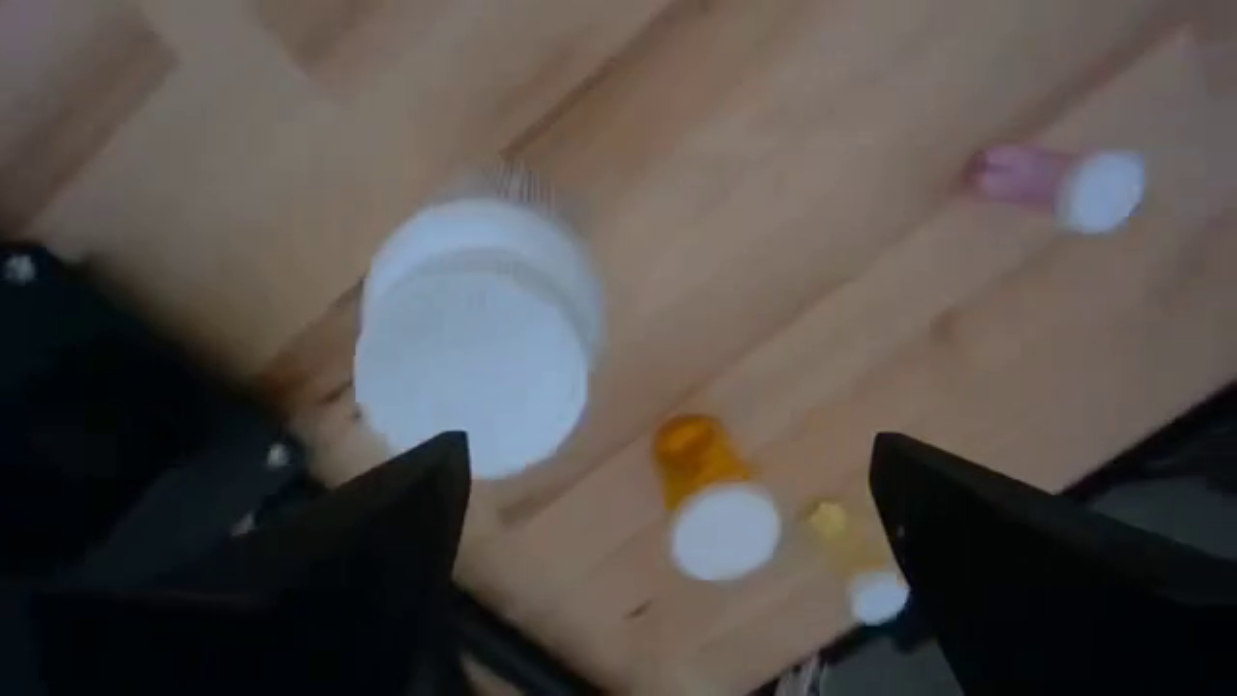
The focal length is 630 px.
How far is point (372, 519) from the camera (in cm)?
7.3
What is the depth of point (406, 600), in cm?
8.2
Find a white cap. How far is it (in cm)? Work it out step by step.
Position in the image: (727, 521)
Edge pixels: (671, 532), (779, 532)
Apparent size = 779 - 671 = 108 px
Physical size: about 4.4 cm
Distance = focal length * physical size / apparent size = 630 * 4.4 / 108 = 25.7 cm
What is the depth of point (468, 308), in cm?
13.2
